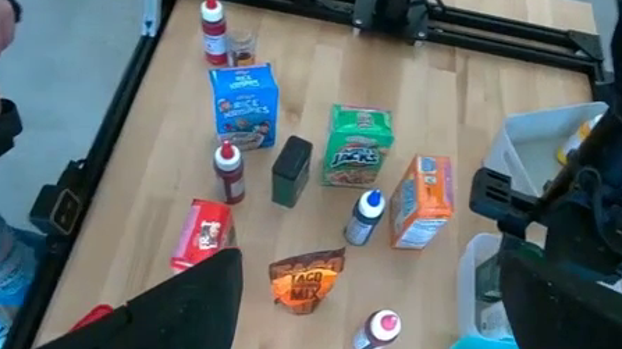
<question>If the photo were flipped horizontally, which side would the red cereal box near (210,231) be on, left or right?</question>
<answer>right</answer>
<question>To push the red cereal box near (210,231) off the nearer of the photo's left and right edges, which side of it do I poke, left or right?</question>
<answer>right</answer>
